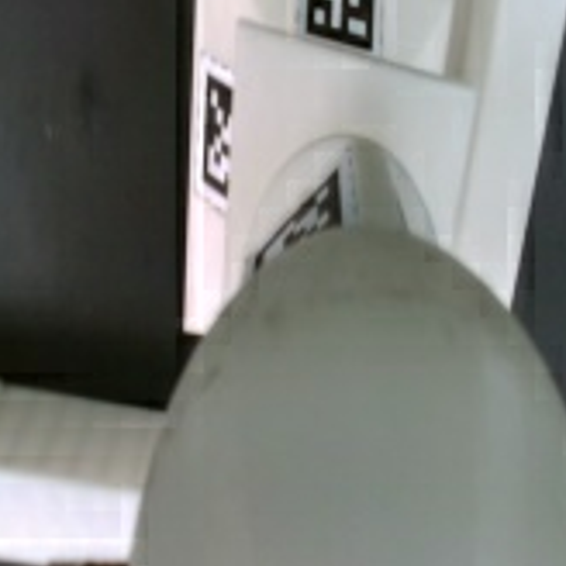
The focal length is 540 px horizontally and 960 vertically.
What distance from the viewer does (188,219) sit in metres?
0.197

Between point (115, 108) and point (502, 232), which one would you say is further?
point (115, 108)

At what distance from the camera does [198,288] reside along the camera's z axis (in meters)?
0.190

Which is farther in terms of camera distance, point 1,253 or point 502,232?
point 1,253

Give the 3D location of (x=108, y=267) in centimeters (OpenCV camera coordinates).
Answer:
(-6.2, -0.3, 20.0)

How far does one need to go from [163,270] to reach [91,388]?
0.039m

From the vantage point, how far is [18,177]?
193 mm

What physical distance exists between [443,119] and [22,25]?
13.5cm

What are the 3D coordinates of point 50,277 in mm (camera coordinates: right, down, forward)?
(-83, -1, 201)

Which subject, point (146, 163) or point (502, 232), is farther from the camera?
point (146, 163)

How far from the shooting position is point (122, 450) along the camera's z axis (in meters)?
0.195

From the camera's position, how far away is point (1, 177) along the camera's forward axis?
193mm

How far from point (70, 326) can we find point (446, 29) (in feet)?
0.471

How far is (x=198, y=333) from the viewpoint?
0.195m

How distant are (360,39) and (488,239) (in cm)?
5.2

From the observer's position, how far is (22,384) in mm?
210

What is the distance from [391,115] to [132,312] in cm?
11.6

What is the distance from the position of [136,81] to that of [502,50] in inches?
4.56

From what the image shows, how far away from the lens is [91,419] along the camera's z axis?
0.203 metres

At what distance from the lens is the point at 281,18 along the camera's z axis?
16.1cm

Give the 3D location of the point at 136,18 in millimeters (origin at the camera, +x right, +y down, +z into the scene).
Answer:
(-47, -48, 182)
